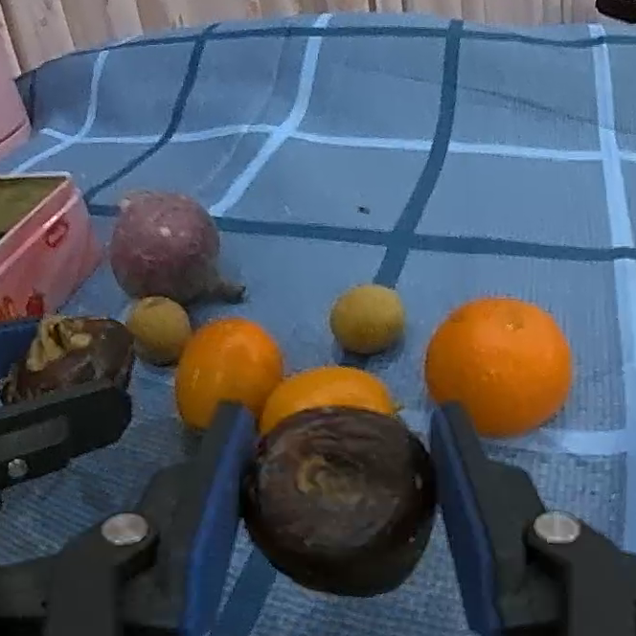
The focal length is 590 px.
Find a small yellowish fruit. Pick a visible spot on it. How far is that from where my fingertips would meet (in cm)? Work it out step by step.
Where the fingertips would meet: at (340, 432), depth ≈ 12.9 cm
Small yellowish fruit: at (366, 317), depth ≈ 21.0 cm
Forward = object depth − fingertip depth = 21.0 − 12.9 = 8.1 cm
Right of the fingertips ≈ 1.0 cm
Down from the fingertips ≈ -2.0 cm
Straight-line distance = √(forward² + right² + down²) = √(8.1² + 1.0² + (-2.0)²) = 8.4 cm
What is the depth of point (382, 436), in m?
0.11
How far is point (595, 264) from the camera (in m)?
0.24
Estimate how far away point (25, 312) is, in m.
0.24
